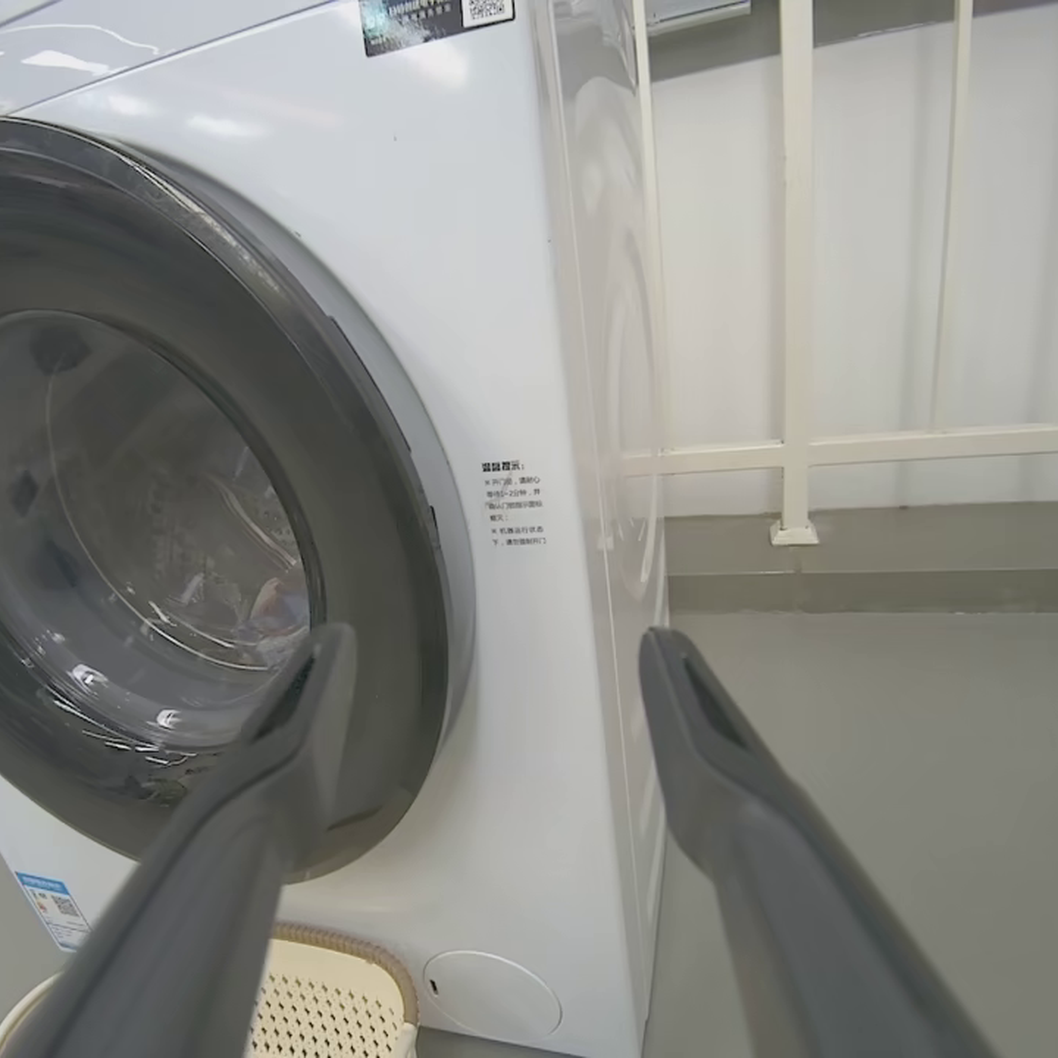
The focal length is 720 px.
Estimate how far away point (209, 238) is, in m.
0.302
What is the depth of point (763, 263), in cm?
99.0
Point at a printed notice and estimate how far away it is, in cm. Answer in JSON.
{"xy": [512, 487], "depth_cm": 36.0}
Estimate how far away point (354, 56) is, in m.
0.309
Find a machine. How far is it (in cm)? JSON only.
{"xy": [178, 266], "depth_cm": 31.9}
